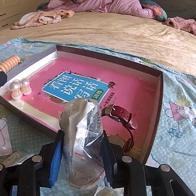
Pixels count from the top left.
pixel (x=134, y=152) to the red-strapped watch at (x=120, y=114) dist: 78 mm.
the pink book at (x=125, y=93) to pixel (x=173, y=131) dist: 118 mm.
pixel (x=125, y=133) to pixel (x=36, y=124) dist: 131 mm.
